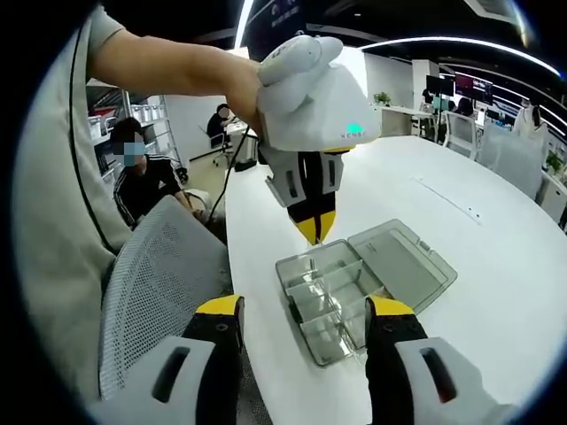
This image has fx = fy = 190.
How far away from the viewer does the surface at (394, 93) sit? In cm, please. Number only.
401
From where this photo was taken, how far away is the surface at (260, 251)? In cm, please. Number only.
36
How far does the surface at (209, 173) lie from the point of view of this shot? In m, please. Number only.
3.03
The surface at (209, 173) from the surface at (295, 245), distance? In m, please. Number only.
3.21
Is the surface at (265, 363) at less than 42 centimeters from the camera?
yes
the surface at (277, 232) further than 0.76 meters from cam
no
